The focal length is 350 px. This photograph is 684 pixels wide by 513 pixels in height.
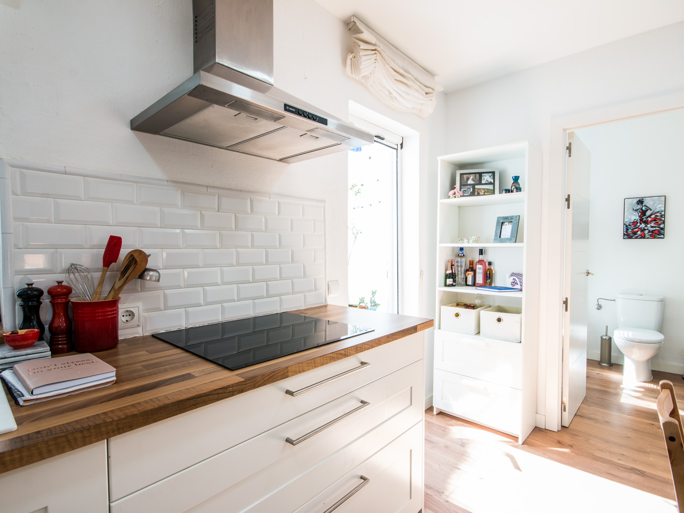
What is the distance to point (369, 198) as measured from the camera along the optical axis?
2.61 m

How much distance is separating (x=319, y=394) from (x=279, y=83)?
1.41 m

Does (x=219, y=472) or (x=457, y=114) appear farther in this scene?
(x=457, y=114)

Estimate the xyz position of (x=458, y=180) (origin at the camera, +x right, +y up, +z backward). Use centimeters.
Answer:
(92, 60, -278)

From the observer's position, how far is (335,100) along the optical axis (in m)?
1.99

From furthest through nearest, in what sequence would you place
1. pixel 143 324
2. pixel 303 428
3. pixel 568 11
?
pixel 568 11
pixel 143 324
pixel 303 428

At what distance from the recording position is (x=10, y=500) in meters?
0.55

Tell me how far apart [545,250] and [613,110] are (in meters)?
0.97

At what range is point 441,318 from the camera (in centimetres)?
273

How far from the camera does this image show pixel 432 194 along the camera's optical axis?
288 centimetres

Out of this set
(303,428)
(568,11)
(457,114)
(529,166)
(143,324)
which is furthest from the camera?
(457,114)

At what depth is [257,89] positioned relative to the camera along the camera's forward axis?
1232mm

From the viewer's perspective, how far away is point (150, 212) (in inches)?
49.7

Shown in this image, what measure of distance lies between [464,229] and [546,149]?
82cm

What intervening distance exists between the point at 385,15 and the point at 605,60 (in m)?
1.51

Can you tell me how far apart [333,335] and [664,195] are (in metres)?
4.00

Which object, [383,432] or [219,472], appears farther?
[383,432]

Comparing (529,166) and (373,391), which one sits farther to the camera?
(529,166)

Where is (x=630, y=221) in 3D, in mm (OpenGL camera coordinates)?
(2973, 359, -3656)

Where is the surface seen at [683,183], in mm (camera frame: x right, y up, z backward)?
(3276, 703, -3411)

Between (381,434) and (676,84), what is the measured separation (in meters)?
2.59

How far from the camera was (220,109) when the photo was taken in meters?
1.03

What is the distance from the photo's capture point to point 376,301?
104 inches
